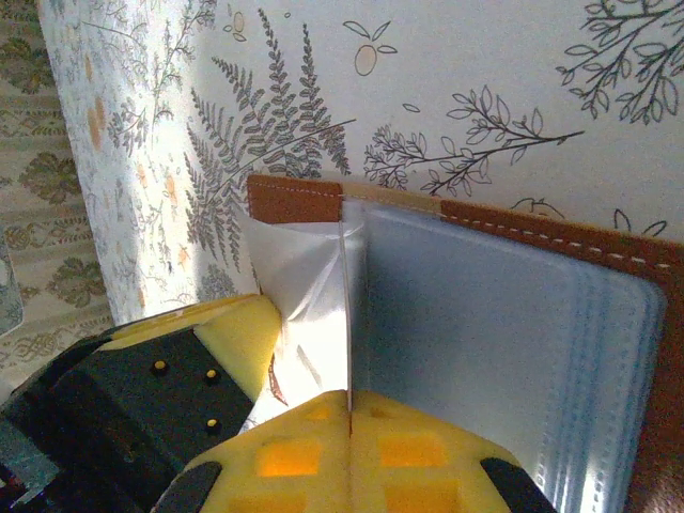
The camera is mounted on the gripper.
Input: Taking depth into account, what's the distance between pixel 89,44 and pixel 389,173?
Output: Estimated: 0.340 metres.
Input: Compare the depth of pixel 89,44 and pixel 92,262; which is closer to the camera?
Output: pixel 89,44
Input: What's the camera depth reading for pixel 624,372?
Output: Maybe 0.076 metres.
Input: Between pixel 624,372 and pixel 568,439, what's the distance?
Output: They're about 0.021 metres apart.
